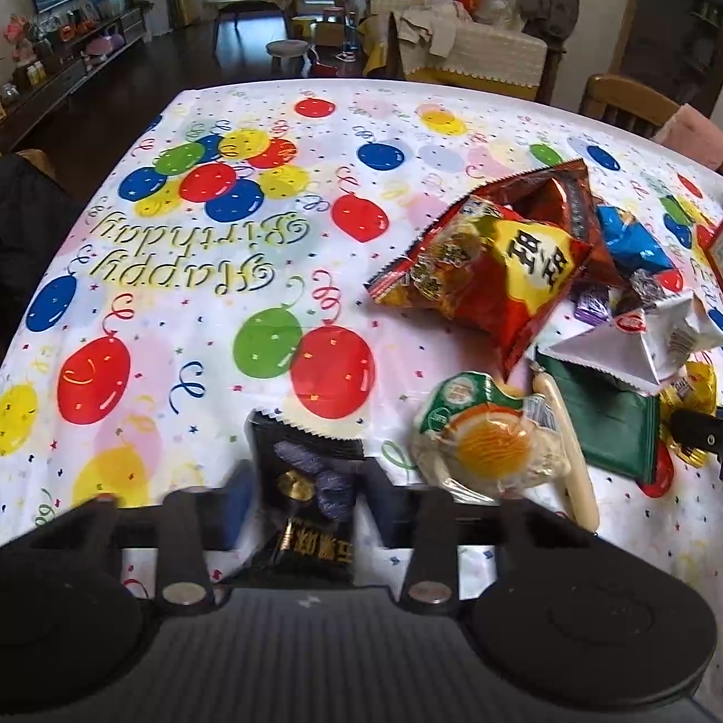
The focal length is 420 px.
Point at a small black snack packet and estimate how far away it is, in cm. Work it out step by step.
Position in the image: (307, 472)
Edges: (261, 497), (355, 497)
Apparent span = 355 - 261 = 94 px
True span ≈ 3.2 cm
Distance = focal length · true span / apparent span = 420 · 3.2 / 94 = 14.3 cm
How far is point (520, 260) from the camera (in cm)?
15.7
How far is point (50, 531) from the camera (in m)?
0.076
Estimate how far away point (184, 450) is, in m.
0.180
